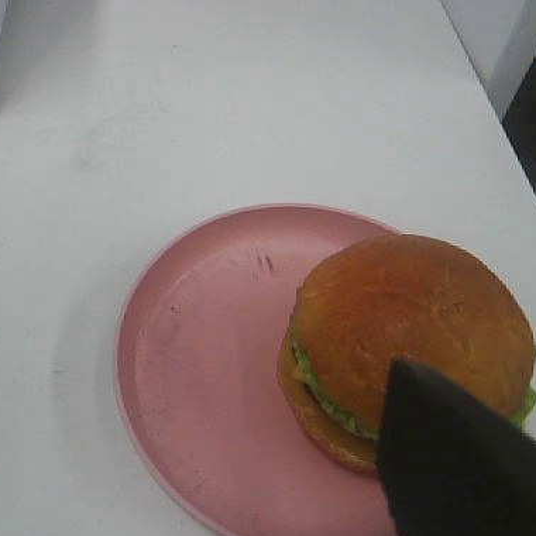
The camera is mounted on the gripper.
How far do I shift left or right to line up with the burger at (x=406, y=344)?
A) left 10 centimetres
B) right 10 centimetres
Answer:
B
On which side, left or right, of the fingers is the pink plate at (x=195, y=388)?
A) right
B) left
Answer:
A
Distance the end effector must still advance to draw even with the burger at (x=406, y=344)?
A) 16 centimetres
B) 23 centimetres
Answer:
A
